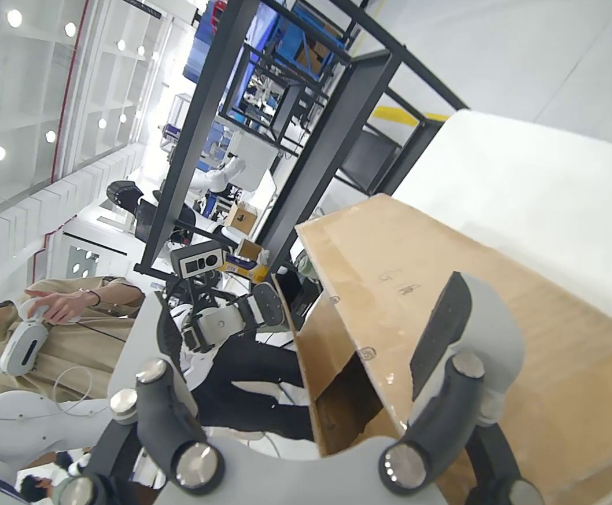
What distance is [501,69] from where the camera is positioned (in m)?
1.327

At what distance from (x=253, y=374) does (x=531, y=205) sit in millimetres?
917

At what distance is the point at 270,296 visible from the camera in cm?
35.3

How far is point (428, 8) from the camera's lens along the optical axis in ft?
7.338

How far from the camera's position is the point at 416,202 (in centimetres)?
54.4

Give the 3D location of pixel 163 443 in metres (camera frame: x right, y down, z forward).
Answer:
(-0.034, 0.045, 0.064)

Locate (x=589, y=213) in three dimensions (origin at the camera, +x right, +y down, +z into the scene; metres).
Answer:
(0.297, -0.041, 0.279)

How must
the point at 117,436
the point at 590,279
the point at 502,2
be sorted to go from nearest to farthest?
the point at 117,436
the point at 590,279
the point at 502,2

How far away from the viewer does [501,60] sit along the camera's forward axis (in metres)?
1.350

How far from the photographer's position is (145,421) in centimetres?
6.8

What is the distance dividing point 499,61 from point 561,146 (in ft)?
4.785

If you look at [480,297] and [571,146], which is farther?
[571,146]

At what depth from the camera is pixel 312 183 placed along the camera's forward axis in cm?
79.6

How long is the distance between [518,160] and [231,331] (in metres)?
0.454

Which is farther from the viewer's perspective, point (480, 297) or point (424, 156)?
point (424, 156)

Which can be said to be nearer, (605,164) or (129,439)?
(129,439)

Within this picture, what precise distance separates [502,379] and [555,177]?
374mm

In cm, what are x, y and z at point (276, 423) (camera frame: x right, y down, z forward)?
(-10.9, 60.5, 95.0)

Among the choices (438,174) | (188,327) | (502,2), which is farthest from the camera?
(502,2)

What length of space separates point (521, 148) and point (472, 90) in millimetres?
1395

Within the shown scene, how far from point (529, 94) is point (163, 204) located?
1.471 m

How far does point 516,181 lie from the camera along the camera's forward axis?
14.56 inches

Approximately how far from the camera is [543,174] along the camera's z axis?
33.9cm
